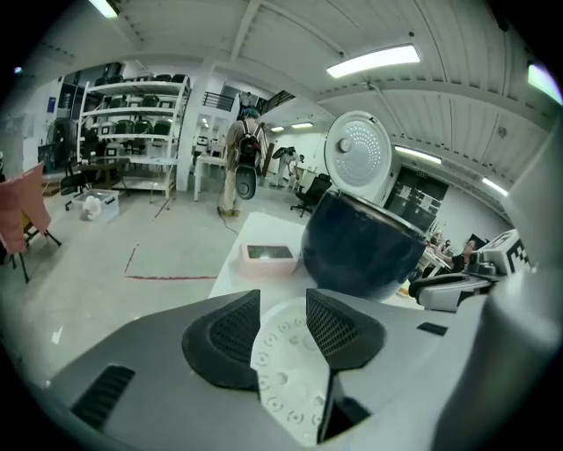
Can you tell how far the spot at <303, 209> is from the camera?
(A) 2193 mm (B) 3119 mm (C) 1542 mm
(B) 3119 mm
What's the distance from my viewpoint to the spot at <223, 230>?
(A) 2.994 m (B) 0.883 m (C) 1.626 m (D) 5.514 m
(C) 1.626 m
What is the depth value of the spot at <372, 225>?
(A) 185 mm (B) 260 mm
(A) 185 mm
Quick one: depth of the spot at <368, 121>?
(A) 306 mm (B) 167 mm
(A) 306 mm
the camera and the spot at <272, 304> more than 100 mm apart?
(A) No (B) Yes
(B) Yes
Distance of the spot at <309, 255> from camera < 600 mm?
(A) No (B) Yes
(B) Yes
